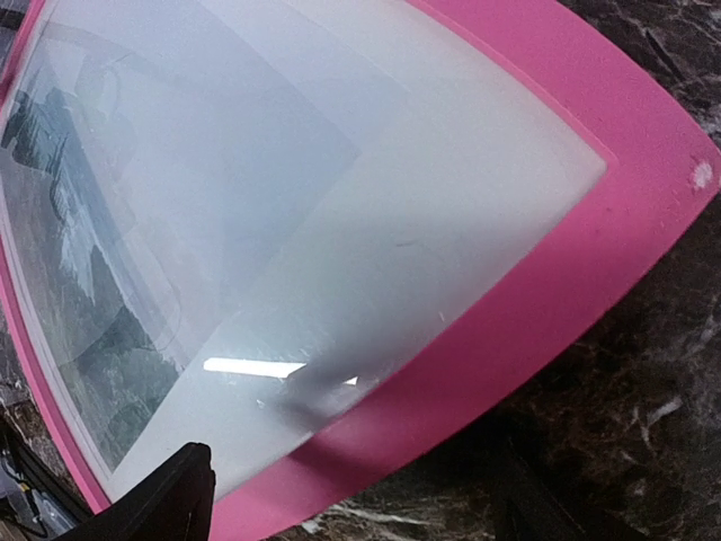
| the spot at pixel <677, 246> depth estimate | 7.2 cm |
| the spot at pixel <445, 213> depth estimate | 9.1 cm |
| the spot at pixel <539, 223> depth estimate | 8.2 cm |
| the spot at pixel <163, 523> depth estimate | 6.5 cm |
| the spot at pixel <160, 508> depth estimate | 6.4 cm |
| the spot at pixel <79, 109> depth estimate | 16.5 cm |
